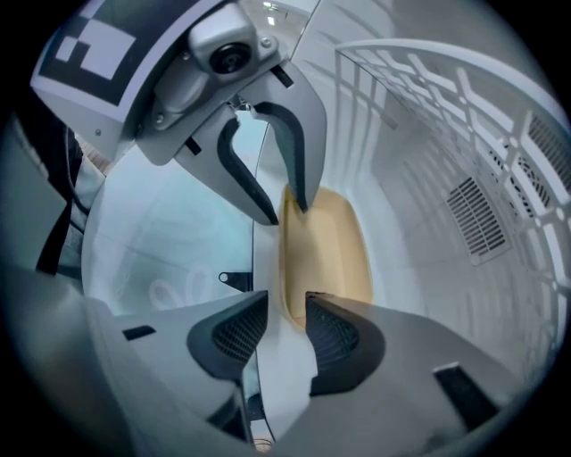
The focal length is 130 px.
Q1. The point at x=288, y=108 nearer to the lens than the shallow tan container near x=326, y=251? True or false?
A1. True

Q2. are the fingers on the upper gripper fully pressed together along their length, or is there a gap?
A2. there's a gap between them

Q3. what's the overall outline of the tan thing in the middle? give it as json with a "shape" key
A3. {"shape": "rounded rectangle"}

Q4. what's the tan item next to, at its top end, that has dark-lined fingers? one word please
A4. gripper

